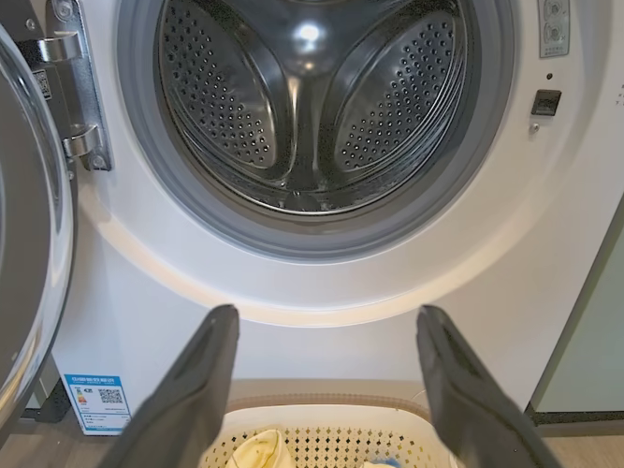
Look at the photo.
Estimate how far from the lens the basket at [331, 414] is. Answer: Close to 20.8 in.
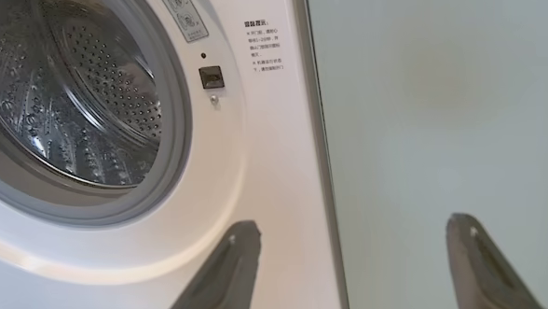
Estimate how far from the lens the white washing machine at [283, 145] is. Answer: Close to 18.5 in.
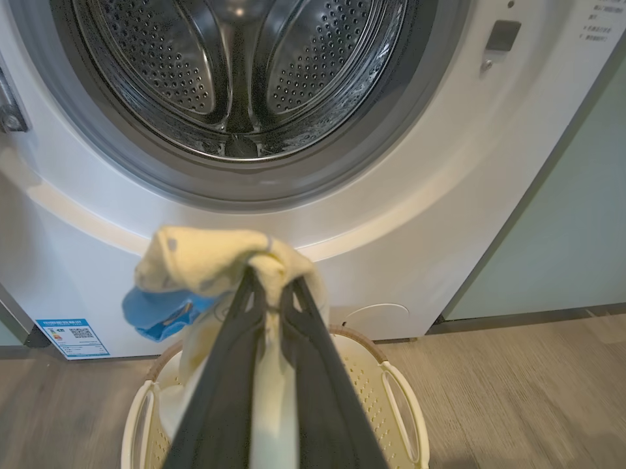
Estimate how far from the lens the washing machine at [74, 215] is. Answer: Close to 11.2 in.
